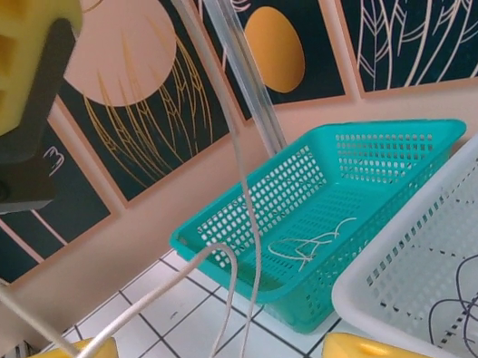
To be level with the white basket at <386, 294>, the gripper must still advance 19.4 centimeters.
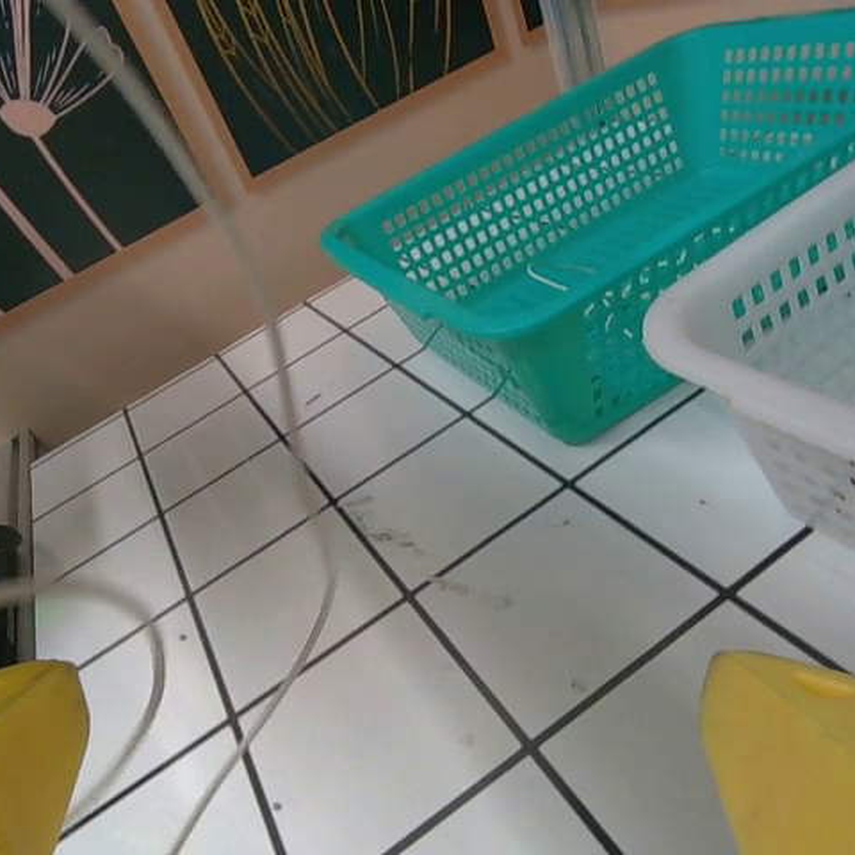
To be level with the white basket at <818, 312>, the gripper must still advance 21.2 centimeters.
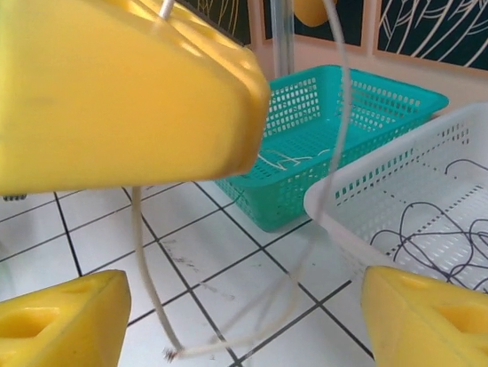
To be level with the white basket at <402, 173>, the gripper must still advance 29.9 centimeters.
